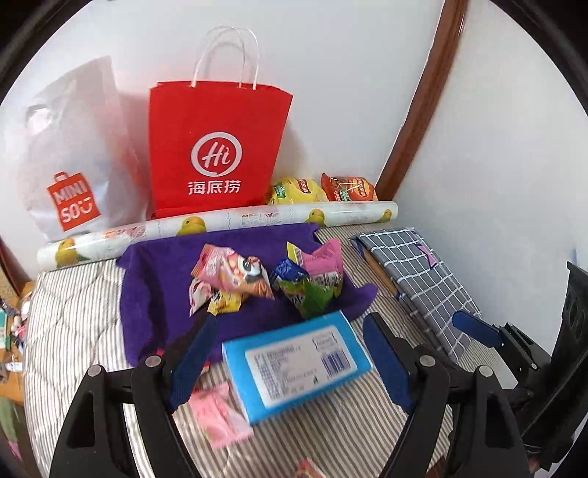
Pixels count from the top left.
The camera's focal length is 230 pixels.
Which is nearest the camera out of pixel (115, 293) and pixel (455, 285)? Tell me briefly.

Out of pixel (115, 293) and pixel (455, 285), closest to the camera is pixel (115, 293).

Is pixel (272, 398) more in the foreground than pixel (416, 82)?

yes

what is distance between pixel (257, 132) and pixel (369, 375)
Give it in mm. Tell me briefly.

Measured point to point, pixel (257, 132) and pixel (369, 375) are 418 millimetres apart.

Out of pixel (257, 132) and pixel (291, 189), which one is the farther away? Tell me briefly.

Of pixel (257, 132) and pixel (291, 189), the one farther from the camera is pixel (291, 189).

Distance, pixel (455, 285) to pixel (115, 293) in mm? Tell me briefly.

The distance of pixel (455, 285) from pixel (115, 293) is about 704 millimetres.

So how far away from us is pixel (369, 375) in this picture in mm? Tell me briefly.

From where the picture was taken, pixel (369, 375) is about 279 millimetres away.

